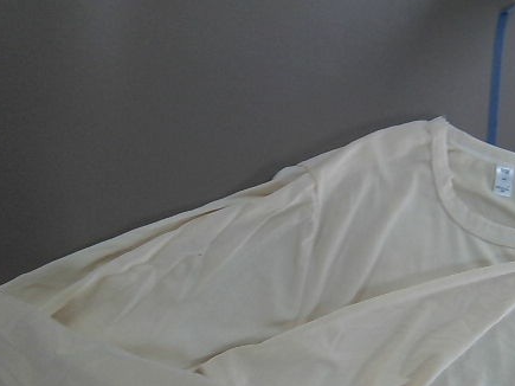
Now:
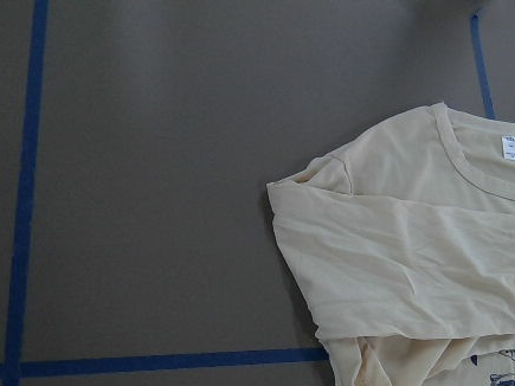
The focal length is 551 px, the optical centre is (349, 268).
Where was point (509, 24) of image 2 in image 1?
out of view
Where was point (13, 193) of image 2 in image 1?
out of view
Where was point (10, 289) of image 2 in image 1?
out of view
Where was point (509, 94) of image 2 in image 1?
out of view
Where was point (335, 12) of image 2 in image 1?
out of view
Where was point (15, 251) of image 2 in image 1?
out of view
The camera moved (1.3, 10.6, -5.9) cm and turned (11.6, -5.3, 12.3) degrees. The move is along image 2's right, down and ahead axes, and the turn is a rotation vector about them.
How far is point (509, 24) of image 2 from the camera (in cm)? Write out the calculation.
Match in image 1: out of view, so can't triangulate
Estimated depth ≈ 59.1 cm
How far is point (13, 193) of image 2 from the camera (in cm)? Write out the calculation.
Match in image 1: out of view, so can't triangulate
Estimated depth ≈ 38.1 cm
